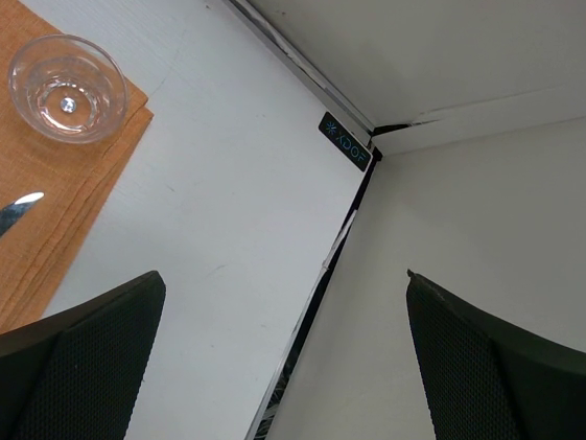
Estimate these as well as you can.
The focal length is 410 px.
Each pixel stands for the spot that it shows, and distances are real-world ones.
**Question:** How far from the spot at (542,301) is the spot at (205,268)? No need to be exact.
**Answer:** around 37 centimeters

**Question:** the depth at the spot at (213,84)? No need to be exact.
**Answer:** around 51 centimeters

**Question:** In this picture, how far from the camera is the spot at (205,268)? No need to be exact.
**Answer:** around 49 centimeters

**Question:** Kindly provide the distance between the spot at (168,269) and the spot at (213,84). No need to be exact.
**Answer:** around 23 centimeters

